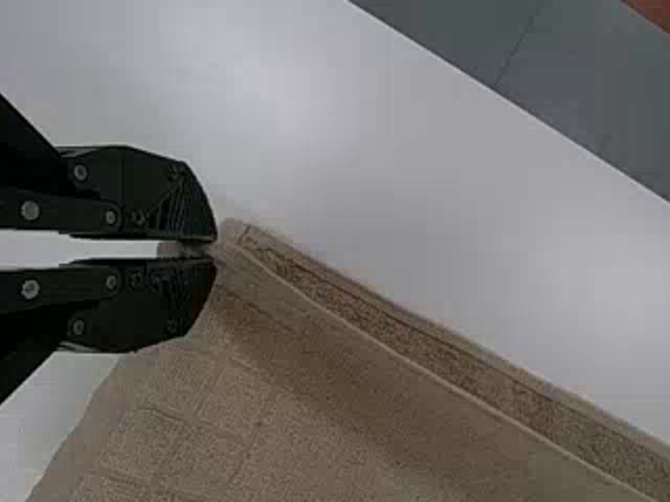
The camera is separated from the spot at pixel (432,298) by 27.9 centimeters.
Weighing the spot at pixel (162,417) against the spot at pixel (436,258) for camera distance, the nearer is the spot at pixel (162,417).
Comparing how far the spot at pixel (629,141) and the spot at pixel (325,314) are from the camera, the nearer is the spot at pixel (325,314).
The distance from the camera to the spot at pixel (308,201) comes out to 28.3 centimeters.
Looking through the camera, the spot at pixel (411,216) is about 29.3 centimeters away.
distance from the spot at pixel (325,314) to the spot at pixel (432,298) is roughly 6.8 centimeters
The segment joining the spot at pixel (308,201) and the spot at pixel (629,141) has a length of 156.1 centimeters.
